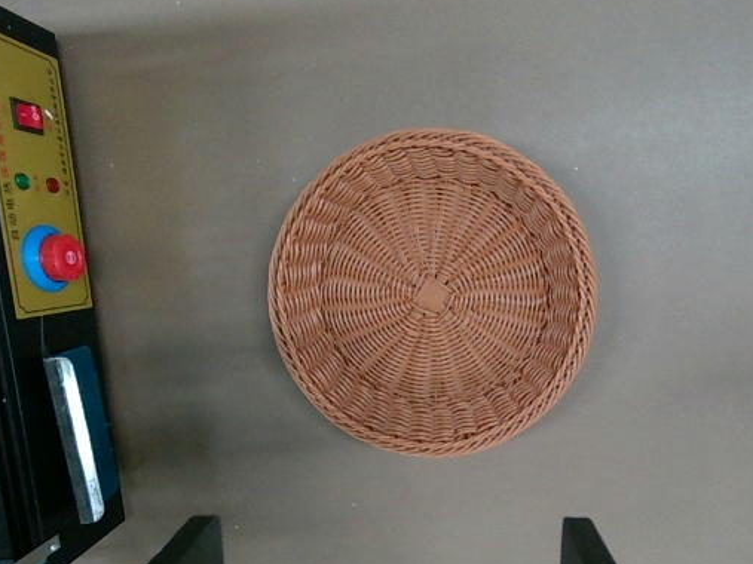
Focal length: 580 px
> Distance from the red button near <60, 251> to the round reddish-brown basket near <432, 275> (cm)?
33.2 cm
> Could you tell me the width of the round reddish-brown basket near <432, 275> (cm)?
29.1 cm
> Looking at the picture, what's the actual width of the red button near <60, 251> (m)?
0.041 m
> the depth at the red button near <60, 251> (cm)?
50.5 cm
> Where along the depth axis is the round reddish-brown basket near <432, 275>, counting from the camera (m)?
0.550 m
